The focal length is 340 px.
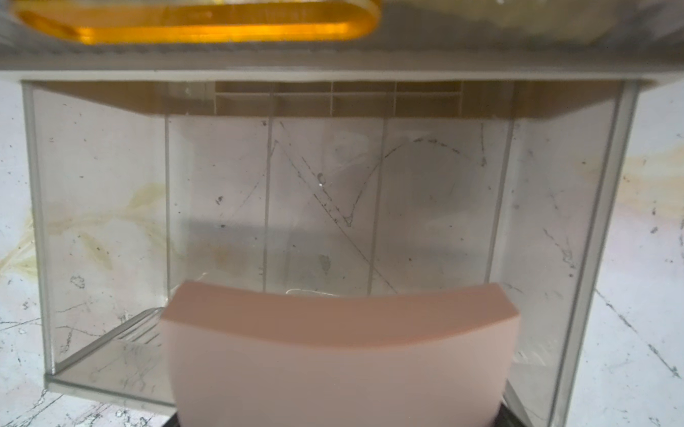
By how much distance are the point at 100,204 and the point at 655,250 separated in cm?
29.2

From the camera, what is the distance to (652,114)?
0.16 meters

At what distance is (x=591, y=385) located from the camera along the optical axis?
0.17 metres

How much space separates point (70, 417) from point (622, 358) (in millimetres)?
319

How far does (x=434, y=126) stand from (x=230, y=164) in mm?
108

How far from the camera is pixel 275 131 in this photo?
0.594 ft

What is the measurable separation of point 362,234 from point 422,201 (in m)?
0.03

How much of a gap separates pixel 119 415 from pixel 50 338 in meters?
0.06

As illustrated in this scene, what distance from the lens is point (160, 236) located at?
194mm

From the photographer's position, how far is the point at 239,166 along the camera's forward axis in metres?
0.18

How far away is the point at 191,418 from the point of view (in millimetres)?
73

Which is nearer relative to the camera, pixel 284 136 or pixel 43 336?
pixel 284 136

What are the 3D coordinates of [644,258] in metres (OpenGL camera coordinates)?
(0.144, -0.021, -0.165)

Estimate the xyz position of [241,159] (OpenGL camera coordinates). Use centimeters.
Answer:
(-5.4, 2.7, -18.5)

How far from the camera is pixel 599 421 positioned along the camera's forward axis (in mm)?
173

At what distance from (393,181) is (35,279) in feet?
0.73

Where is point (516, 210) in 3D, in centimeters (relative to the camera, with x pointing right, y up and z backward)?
(8.5, 0.1, -17.0)

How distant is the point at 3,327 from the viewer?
21.1cm

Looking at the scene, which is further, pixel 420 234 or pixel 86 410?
pixel 86 410

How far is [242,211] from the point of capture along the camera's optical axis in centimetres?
18.7

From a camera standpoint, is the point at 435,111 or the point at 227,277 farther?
the point at 227,277
